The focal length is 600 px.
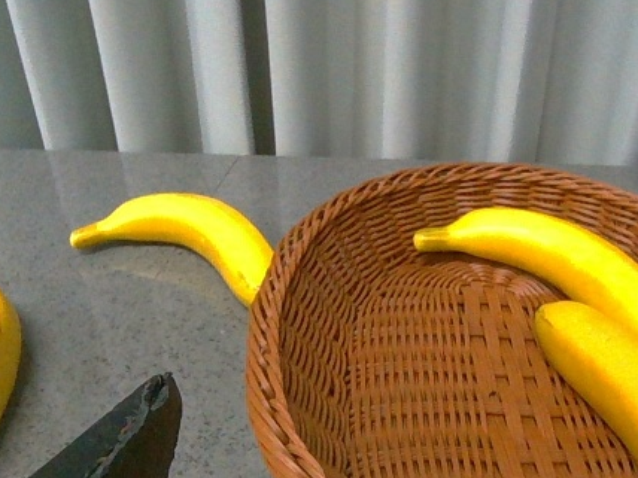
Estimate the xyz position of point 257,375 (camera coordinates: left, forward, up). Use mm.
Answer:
(25, 241, -56)

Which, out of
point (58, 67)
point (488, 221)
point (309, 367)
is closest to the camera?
point (309, 367)

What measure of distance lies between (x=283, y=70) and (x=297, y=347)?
393 millimetres

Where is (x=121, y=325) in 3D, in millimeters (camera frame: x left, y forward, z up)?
(125, 383, -55)

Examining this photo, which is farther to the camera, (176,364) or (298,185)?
(298,185)

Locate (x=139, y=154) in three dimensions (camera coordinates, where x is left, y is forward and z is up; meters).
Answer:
(0.195, 0.661, 0.092)

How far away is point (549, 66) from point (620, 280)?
35.9cm

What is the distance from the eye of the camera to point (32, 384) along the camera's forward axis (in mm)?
336

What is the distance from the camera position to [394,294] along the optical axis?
0.39 meters

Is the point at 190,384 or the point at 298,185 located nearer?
the point at 190,384

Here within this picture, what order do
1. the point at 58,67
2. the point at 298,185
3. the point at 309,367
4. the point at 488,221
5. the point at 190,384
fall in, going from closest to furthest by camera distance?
the point at 309,367 < the point at 190,384 < the point at 488,221 < the point at 298,185 < the point at 58,67

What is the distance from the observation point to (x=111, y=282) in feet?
1.41

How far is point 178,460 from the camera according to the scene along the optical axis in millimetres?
285

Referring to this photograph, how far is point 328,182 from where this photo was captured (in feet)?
1.92

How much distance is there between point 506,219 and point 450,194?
47 millimetres

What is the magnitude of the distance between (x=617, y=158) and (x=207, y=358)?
51.6cm

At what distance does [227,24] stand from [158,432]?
1.834 ft

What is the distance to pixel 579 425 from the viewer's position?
285 mm

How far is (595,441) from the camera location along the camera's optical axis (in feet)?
0.90

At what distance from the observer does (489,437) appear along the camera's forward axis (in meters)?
0.28

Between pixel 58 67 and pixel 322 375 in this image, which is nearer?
pixel 322 375

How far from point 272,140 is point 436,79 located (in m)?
0.19

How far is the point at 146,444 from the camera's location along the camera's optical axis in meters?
0.09
